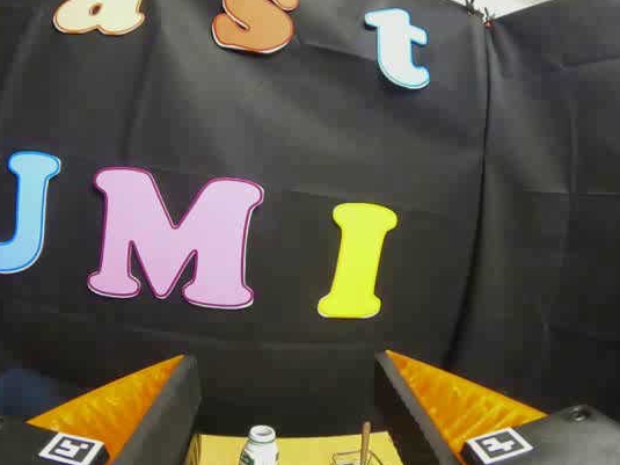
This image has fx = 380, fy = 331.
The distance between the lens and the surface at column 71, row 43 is 0.651 meters.
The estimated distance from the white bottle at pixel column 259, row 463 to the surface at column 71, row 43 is 1.026 meters.
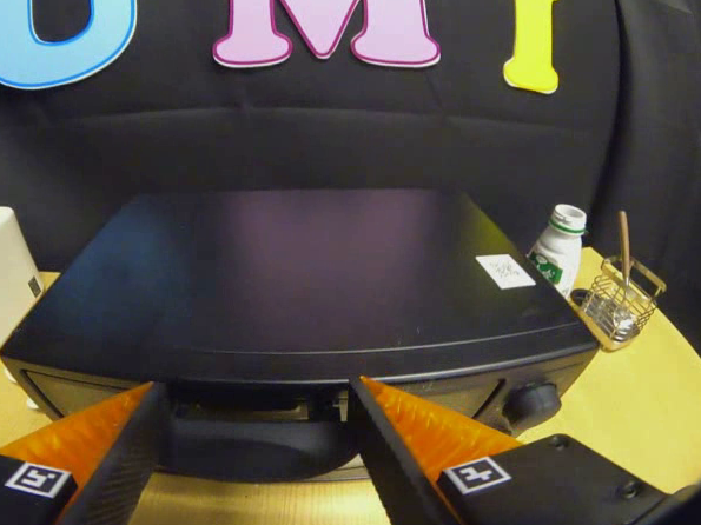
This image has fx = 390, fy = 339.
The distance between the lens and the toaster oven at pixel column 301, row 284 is 0.214 meters.
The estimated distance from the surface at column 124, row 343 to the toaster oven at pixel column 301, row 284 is 0.101 meters.
